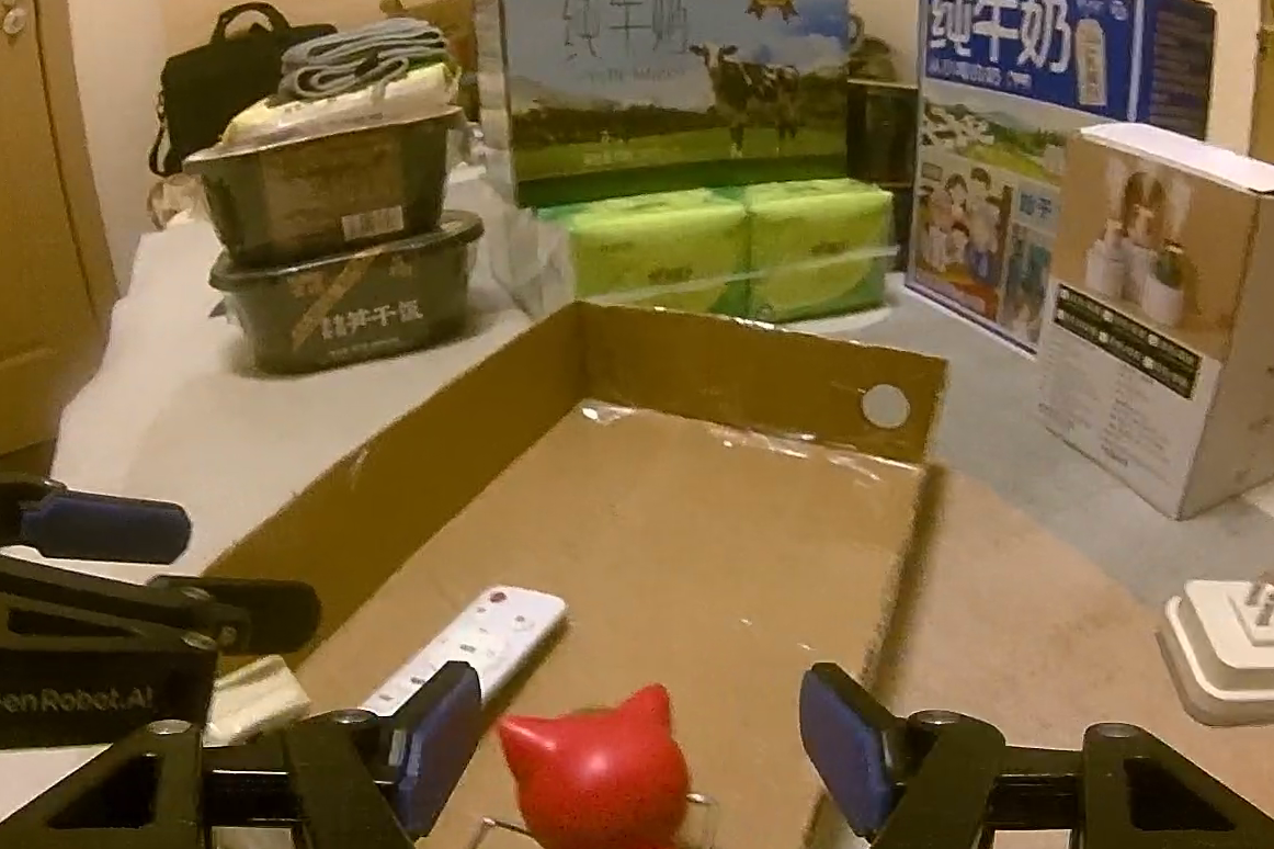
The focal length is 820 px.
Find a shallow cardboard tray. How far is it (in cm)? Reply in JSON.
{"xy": [694, 478], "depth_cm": 41.4}
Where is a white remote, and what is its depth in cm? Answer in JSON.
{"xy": [505, 626], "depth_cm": 30.6}
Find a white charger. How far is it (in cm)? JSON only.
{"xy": [1236, 646], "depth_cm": 25.3}
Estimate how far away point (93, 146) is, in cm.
125.9
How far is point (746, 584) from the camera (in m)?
0.343
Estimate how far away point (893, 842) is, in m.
0.068
